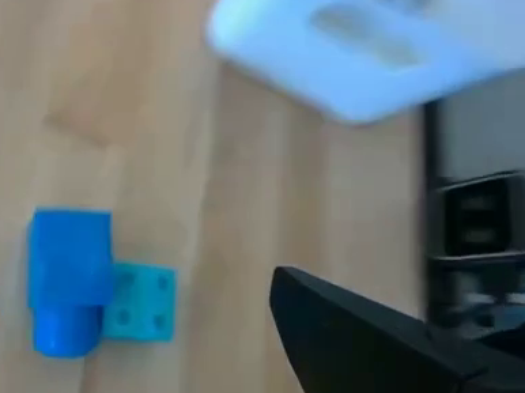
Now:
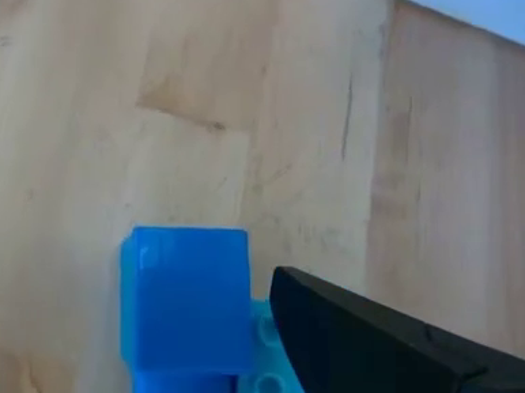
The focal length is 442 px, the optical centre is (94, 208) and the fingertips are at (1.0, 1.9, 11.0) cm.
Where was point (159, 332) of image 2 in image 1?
[52, 279]
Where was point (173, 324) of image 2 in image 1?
[61, 274]
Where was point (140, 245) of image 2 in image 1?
[39, 224]
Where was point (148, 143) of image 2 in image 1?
[52, 152]
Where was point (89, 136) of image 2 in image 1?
[7, 147]
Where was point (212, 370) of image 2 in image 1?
[86, 303]
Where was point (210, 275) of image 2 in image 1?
[85, 242]
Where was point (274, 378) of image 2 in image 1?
[126, 309]
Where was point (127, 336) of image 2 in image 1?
[32, 286]
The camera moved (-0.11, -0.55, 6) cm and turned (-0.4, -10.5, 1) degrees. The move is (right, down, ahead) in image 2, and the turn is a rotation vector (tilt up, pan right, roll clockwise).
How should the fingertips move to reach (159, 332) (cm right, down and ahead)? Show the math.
Same point in image 1: (52, 279)
Lens distortion: small
With the camera's turn undone = (52, 279) rotated by (0.4, 10.5, -1) degrees = (134, 276)
Shift in y = 276 - 332 = -56 px
Pixels from centre = 276 - 208 = 68 px
Depth = (focal length · move down - pixels from centre · move ahead) / shift = (442 · (-0.55) - 68 · 6) / (-56) = (-243.1 - 408) / (-56) = -651.1 / (-56) = 11.6 cm
Right of the camera = (x - centre x) · depth / focal length = (159 - 94) · 11.6 / 442 = 1.7 cm
Down from the camera = (y - centre y) · depth / focal length = (332 - 208) · 11.6 / 442 = 3.3 cm
Offset = (right, down, depth) - fingertips = (1.7, 3.3, 11.6) - (1.0, 1.9, 11.0) = (0.7, 1.4, 0.6) cm
Between the fingers? maybe
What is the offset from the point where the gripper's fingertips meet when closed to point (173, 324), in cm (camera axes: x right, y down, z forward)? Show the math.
Same point in image 1: (61, 274)
Lens distortion: small
With the camera's turn undone = (61, 274) rotated by (0.4, 10.5, -1) degrees = (143, 271)
Shift in y = 271 - 324 = -53 px
Pixels from centre = 271 - 208 = 63 px
Depth = (focal length · move down - pixels from centre · move ahead) / shift = (442 · (-0.55) - 63 · 6) / (-53) = (-243.1 - 378) / (-53) = -621.1 / (-53) = 11.7 cm
Right of the camera = (x - centre x) · depth / focal length = (173 - 94) · 11.7 / 442 = 2.1 cm
Down from the camera = (y - centre y) · depth / focal length = (324 - 208) · 11.7 / 442 = 3.1 cm
Offset = (right, down, depth) - fingertips = (2.1, 3.1, 11.7) - (1.0, 1.9, 11.0) = (1.1, 1.2, 0.7) cm
Between the fingers? maybe
